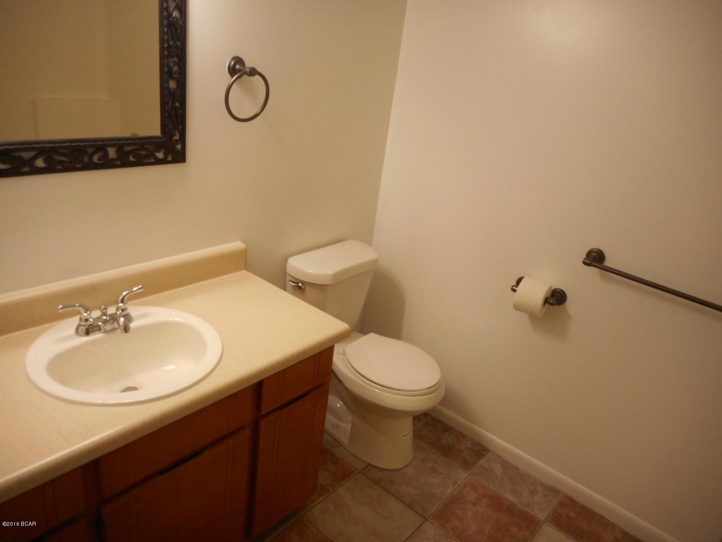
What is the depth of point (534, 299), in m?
1.987
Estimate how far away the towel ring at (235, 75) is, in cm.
167.5
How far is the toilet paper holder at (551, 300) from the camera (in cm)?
205.5
